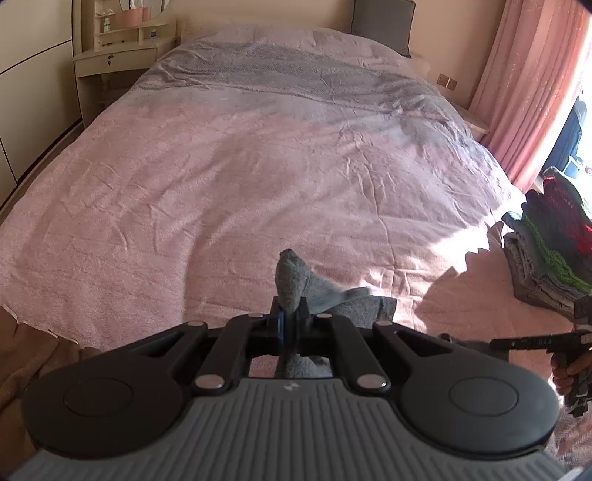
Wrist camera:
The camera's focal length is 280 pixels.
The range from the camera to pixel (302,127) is 0.704 meters.
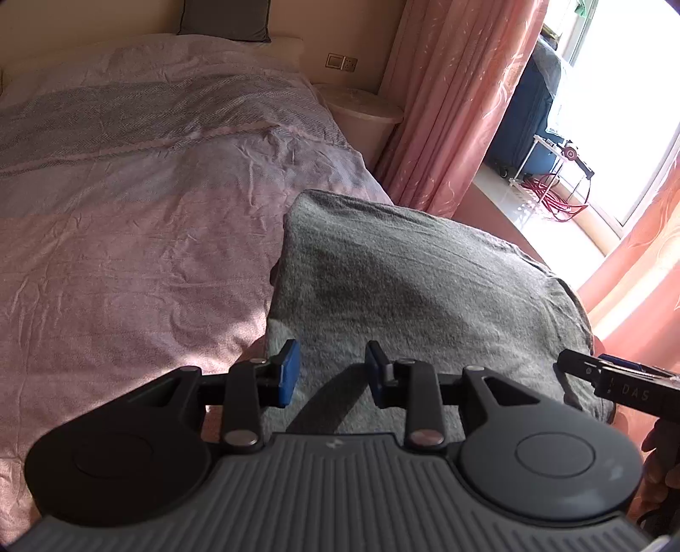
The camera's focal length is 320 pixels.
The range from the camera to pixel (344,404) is 0.139 meters.
